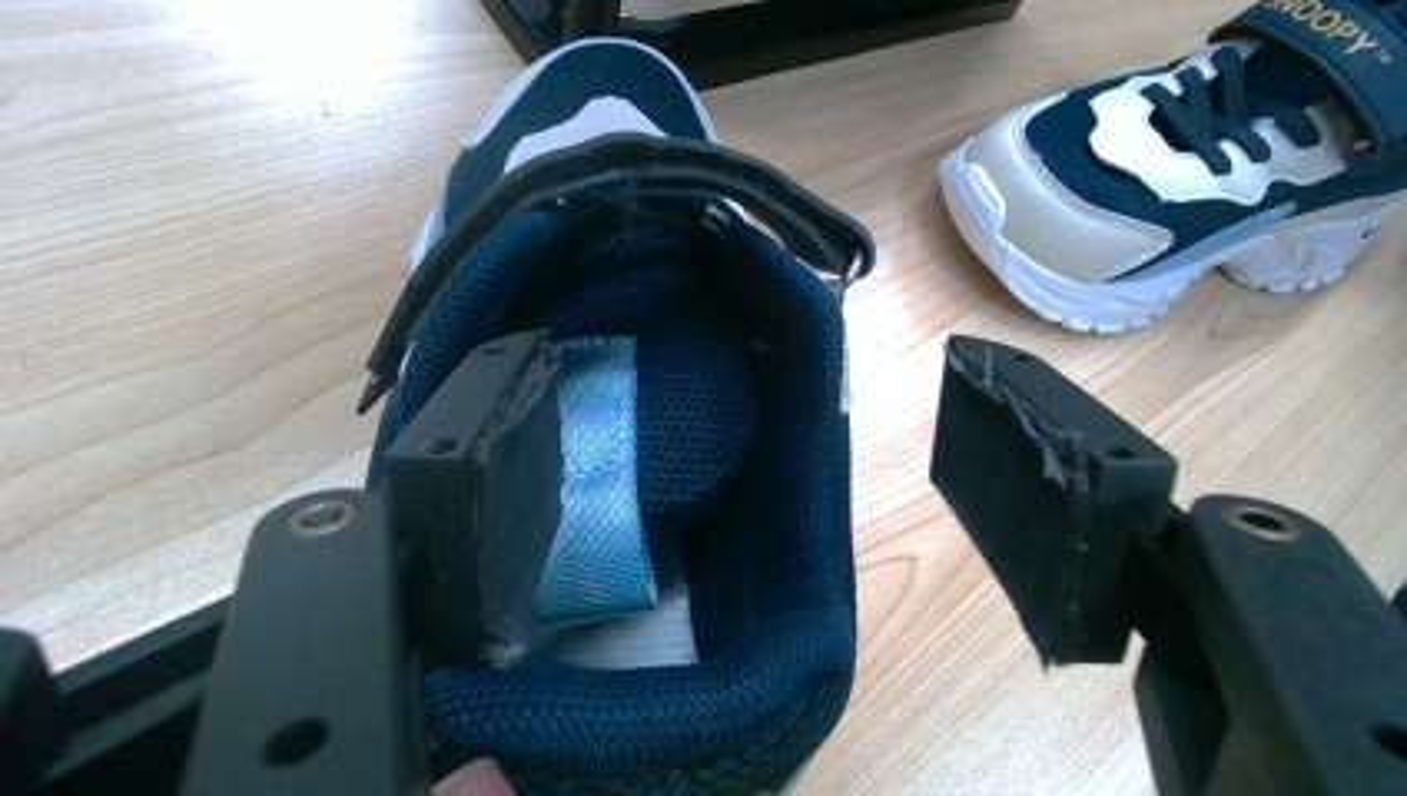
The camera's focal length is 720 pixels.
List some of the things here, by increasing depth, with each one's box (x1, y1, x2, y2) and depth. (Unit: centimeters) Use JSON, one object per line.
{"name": "navy blue shoe", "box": [365, 40, 873, 796], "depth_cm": 13.8}
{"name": "navy blue shoe", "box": [939, 0, 1407, 332], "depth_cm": 25.0}

